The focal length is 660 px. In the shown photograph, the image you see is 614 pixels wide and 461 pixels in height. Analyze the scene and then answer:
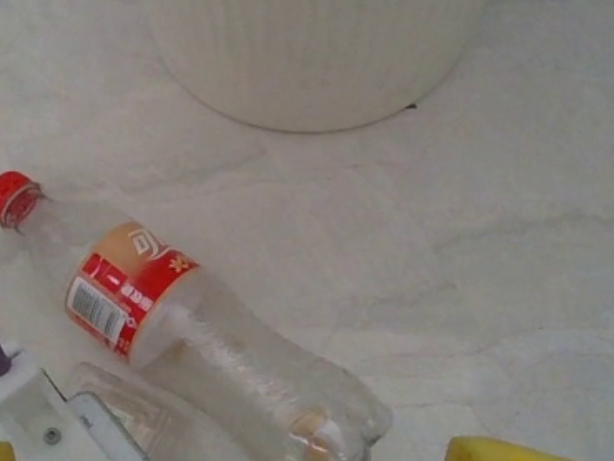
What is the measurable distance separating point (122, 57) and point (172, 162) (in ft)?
0.300

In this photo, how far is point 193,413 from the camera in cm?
34.3

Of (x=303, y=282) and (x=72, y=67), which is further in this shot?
(x=72, y=67)

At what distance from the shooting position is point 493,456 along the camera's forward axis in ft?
0.280

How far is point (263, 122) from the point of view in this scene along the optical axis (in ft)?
1.328

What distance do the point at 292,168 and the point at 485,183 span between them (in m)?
0.114

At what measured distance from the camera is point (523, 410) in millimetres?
353

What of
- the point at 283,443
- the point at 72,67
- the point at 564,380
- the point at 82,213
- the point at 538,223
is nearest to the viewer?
the point at 283,443

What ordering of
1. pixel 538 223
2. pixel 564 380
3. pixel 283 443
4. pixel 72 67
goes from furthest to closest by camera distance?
pixel 72 67, pixel 538 223, pixel 564 380, pixel 283 443

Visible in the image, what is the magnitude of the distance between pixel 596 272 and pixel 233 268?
0.661 feet

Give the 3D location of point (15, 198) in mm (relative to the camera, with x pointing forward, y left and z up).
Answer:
(342, 160, 17)

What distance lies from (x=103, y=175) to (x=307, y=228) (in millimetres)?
131

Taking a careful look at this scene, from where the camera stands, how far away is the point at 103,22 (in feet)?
1.455

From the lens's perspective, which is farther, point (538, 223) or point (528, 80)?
point (528, 80)

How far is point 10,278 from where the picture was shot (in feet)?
1.200

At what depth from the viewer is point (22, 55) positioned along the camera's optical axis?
0.430 meters

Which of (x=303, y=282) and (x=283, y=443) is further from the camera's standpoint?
(x=303, y=282)

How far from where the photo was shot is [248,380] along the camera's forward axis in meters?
0.302

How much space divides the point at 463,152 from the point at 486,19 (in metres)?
0.105

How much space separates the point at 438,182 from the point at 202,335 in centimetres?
17.9

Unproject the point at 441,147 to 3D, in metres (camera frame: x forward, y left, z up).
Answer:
(0.413, -0.081, 0.051)

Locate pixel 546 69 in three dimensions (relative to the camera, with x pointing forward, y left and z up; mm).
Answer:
(439, -151, 103)

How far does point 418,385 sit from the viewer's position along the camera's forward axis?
355mm
